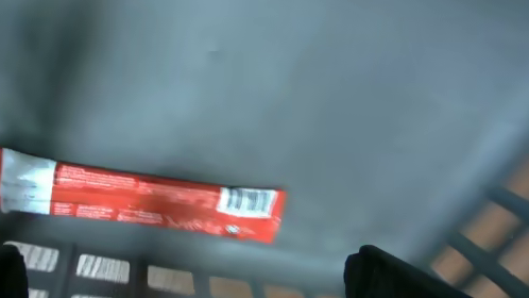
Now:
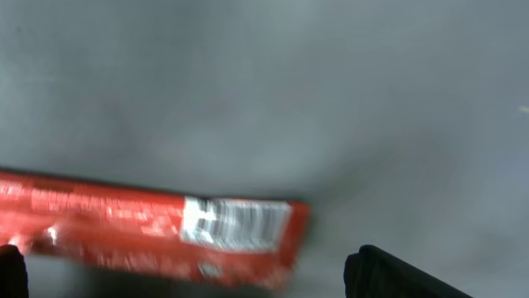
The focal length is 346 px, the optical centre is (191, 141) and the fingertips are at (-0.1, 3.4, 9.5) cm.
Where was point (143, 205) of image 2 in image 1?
[198, 191]
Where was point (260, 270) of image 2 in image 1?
[260, 228]
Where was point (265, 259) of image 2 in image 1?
[263, 221]
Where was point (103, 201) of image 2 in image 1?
[177, 189]
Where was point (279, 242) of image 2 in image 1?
[271, 211]
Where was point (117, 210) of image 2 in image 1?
[184, 194]
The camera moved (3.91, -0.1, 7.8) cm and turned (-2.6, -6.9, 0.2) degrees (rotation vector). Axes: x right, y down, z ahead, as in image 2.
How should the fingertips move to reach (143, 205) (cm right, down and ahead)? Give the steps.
In image 1: (198, 191)
Lens distortion: small
Without the rotation = (198, 191) rotated by (2.6, 6.9, -0.2) degrees = (240, 175)
Parallax in x = 240 − 143 = 97 px
Pixels from centre = 240 − 191 = 49 px
Depth = (focal length × move right − pixels from centre × move ahead) ÷ parallax = (346 × 3.91 − 49 × 7.8) ÷ 97 = (1352.86 − 382.2) ÷ 97 = 970.66 ÷ 97 = 10.0 cm
Right of the camera = (x − centre x) × depth ÷ focal length = (143 − 191) × 10.0 ÷ 346 = -1.4 cm
Down from the camera = (y − centre y) × depth ÷ focal length = (205 − 141) × 10.0 ÷ 346 = 1.8 cm
Offset = (right, down, depth) − fingertips = (-1.4, 1.8, 10.0) − (-0.1, 3.4, 9.5) = (-1.3, -1.6, 0.5) cm
Would closing now pinch that exact spot? maybe
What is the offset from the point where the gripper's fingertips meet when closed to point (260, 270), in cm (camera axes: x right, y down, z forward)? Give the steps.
In image 1: (260, 228)
Lens distortion: small
Without the rotation = (260, 228) rotated by (2.6, 6.9, -0.2) degrees = (304, 214)
Parallax in y = 214 − 270 = -56 px
Pixels from centre = 214 − 141 = 73 px
Depth = (focal length × move down − pixels from centre × move ahead) ÷ parallax = (346 × (-0.1) − 73 × 7.8) ÷ (-56) = (-34.6 − 569.4) ÷ (-56) = -604 ÷ (-56) = 10.8 cm
Right of the camera = (x − centre x) × depth ÷ focal length = (260 − 191) × 10.8 ÷ 346 = 2.2 cm
Down from the camera = (y − centre y) × depth ÷ focal length = (270 − 141) × 10.8 ÷ 346 = 4.0 cm
Offset = (right, down, depth) − fingertips = (2.2, 4.0, 10.8) − (-0.1, 3.4, 9.5) = (2.3, 0.6, 1.3) cm
Would closing now pinch that exact spot? maybe
